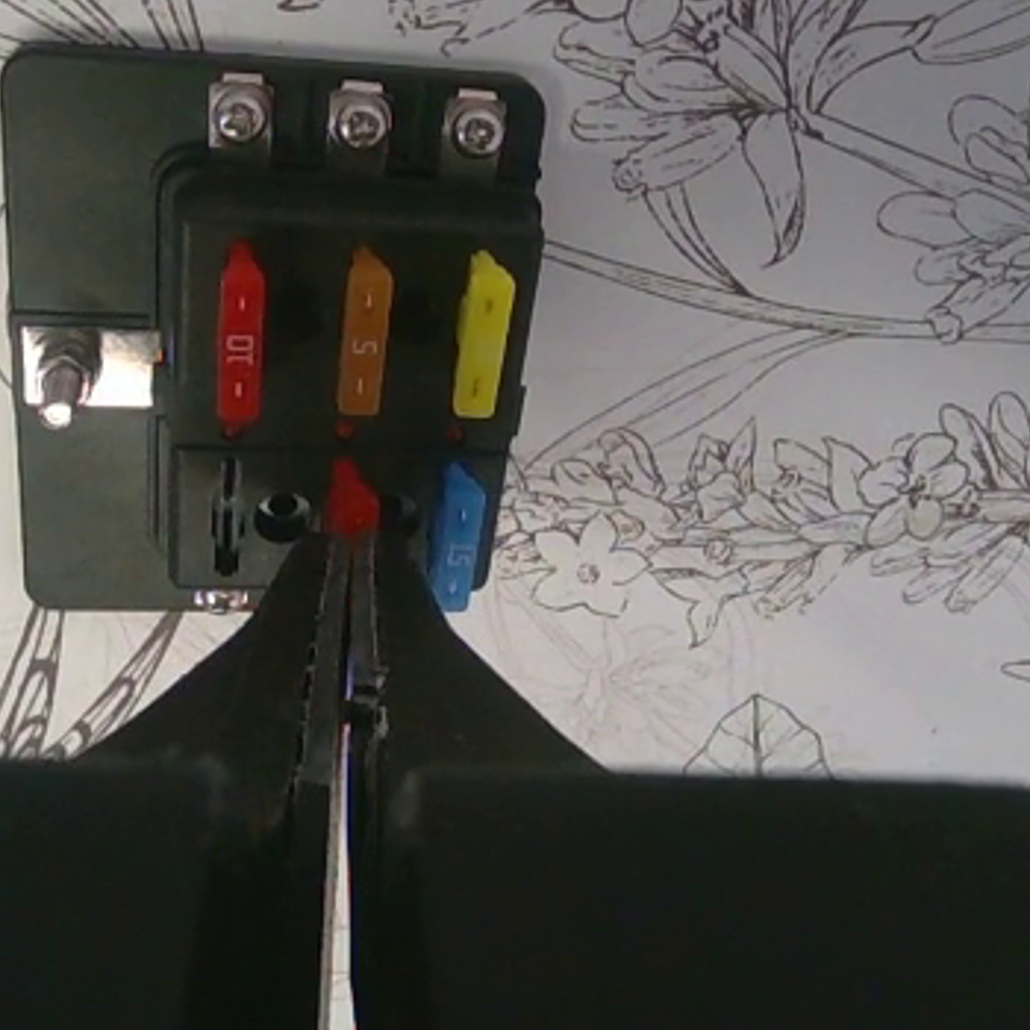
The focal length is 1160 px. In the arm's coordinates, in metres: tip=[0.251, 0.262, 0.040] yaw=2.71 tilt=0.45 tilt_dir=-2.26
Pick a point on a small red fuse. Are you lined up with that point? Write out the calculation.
Small red fuse: pixel (245, 283)
Where the gripper would land: (312, 523)
Offset right in the image: about -0.008 m
Offset up in the image: about 0.036 m
Image right, in the arm's axes = (cos(yaw), sin(yaw)) = (cos(2.71), sin(2.71)) = (-0.908, 0.418)
Image up, in the arm's axes = (-sin(yaw), cos(yaw)) = (-0.418, -0.908)
Move = offset right * image right + offset up * image up = -0.008 * (-0.908, 0.418) + 0.036 * (-0.418, -0.908) = (-0.008, -0.036) m
New position = tip + move = (0.251, 0.262) + (-0.008, -0.036) = (0.243, 0.226) m
Length of the move = sqrt((-0.008)^2 + (-0.036)^2) = 0.037 m
Lined up (within 0.02 m)? 0.037 >= 0.02, so no
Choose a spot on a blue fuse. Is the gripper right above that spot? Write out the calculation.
Blue fuse: pixel (460, 501)
Where the gripper would land: (312, 523)
Offset right in the image: about 0.020 m
Offset up in the image: about 0.005 m
Image right, in the arm's axes = (cos(yaw), sin(yaw)) = (cos(2.71), sin(2.71)) = (-0.908, 0.418)
Image up, in the arm's axes = (-sin(yaw), cos(yaw)) = (-0.418, -0.908)
Move = offset right * image right + offset up * image up = 0.020 * (-0.908, 0.418) + 0.005 * (-0.418, -0.908) = (-0.020, 0.004) m
New position = tip + move = (0.251, 0.262) + (-0.020, 0.004) = (0.231, 0.266) m
Length of the move = sqrt((-0.020)^2 + 0.004^2) = 0.02040 m
Lined up (within 0.02 m)? 0.02040 >= 0.02, so no
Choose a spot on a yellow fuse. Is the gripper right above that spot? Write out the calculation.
Yellow fuse: pixel (487, 304)
Where the gripper would land: (312, 523)
Offset right in the image: about 0.022 m
Offset up in the image: about 0.032 m
Image right, in the arm's axes = (cos(yaw), sin(yaw)) = (cos(2.71), sin(2.71)) = (-0.908, 0.418)
Image up, in the arm's axes = (-sin(yaw), cos(yaw)) = (-0.418, -0.908)
Move = offset right * image right + offset up * image up = 0.022 * (-0.908, 0.418) + 0.032 * (-0.418, -0.908) = (-0.033, -0.020) m
New position = tip + move = (0.251, 0.262) + (-0.033, -0.020) = (0.218, 0.242) m
Length of the move = sqrt((-0.033)^2 + (-0.020)^2) = 0.039 m
Lined up (within 0.02 m)? 0.039 >= 0.02, so no
